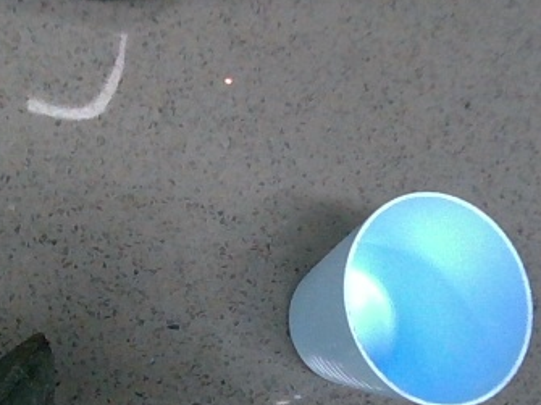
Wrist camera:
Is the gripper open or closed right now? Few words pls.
Can't tell from this view

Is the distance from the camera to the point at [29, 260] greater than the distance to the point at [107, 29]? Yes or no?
no

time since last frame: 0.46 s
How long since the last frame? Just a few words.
0.46 s

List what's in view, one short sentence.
A light blue cup, a curved white mark, a small bright red-orange dot and a dark object at the lower left edge, all against a grey speckled surface.

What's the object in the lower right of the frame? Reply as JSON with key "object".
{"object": "cup"}

